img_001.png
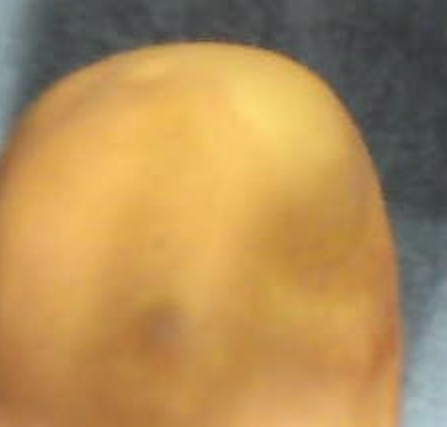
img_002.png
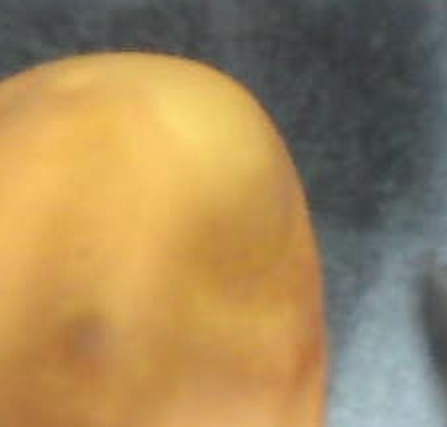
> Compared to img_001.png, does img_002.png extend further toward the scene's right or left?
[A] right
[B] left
A
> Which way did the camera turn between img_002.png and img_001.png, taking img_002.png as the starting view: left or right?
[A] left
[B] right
A
